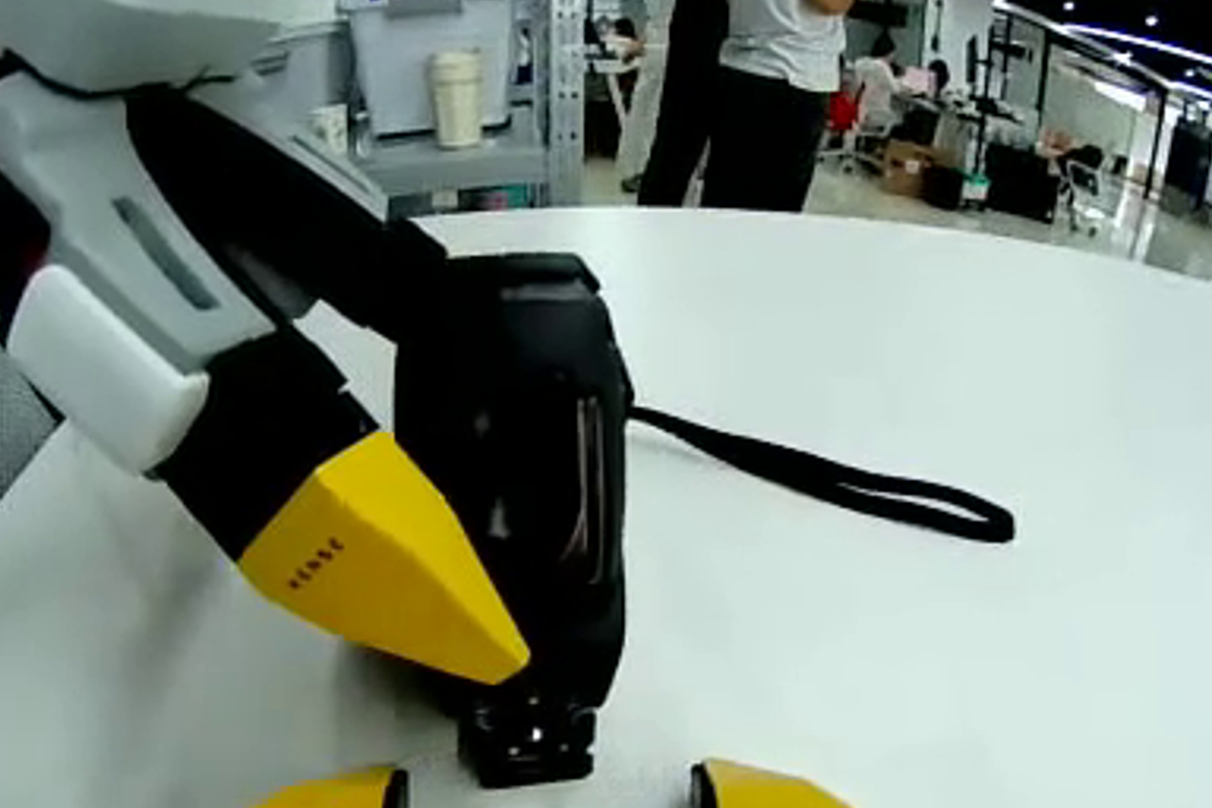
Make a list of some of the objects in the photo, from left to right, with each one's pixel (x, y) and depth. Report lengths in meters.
clear plastic bin: [307, 67], 0.983 m
gray metal shelf: [405, 168], 0.901 m
cardboard box: [904, 165], 3.766 m

